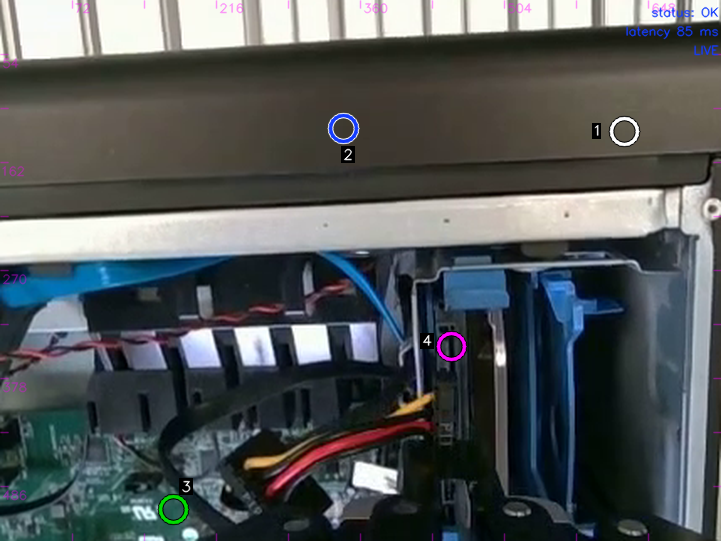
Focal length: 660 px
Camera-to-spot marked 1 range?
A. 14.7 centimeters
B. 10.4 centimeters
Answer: A
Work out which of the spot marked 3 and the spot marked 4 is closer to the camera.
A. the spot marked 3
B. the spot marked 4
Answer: B
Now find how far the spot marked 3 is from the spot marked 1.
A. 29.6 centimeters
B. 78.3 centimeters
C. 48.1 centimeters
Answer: A
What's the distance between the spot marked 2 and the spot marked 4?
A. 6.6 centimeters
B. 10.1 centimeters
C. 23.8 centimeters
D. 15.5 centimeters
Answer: A
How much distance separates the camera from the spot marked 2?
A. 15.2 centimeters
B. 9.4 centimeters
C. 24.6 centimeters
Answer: A
